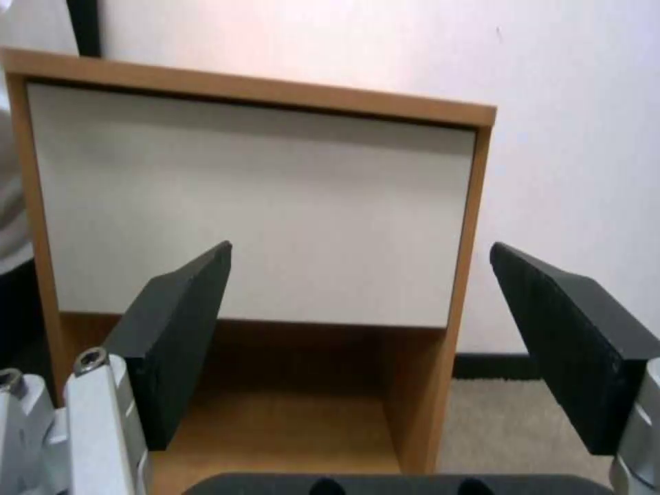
[INFO] depth at the spot at (208,413): 51.9 cm
[INFO] the spot at (215,170) distance from viewpoint: 27.0 cm
[INFO] more distant: the spot at (225,356) or the spot at (342,269): The spot at (225,356)
[INFO] direct distance the spot at (498,392)–the spot at (215,170): 73.5 cm
[INFO] depth of the spot at (498,392): 75.3 cm
